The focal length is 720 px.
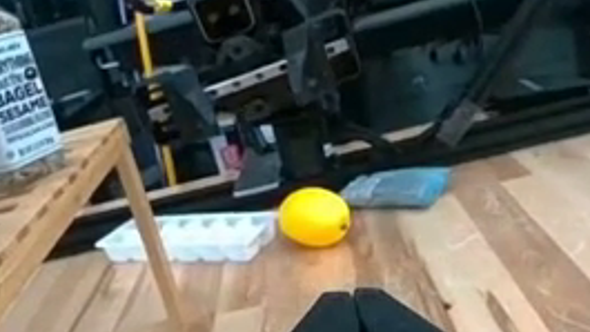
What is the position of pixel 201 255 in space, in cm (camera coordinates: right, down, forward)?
(-9.0, 8.6, 68.3)

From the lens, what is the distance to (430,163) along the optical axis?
2.563 feet

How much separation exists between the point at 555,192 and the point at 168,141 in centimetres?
33.7

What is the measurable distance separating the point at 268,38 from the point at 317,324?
532 millimetres

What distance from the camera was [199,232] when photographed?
0.708 metres

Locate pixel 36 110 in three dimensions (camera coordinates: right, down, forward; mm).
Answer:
(-136, -29, 376)

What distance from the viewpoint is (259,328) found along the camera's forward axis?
1.725ft

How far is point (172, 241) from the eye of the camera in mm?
700

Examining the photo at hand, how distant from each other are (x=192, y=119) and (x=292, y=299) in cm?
16.5

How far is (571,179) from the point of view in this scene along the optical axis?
0.654 meters

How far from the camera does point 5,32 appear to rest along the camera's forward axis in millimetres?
364

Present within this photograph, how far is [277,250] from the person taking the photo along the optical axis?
66.4 cm

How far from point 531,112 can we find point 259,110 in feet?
1.121

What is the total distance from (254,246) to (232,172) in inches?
7.07

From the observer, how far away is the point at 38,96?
37.8 cm

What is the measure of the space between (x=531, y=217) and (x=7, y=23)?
0.430m

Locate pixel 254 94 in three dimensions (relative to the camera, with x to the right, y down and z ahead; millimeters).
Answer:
(-34, -59, 609)

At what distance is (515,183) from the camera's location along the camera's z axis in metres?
0.682
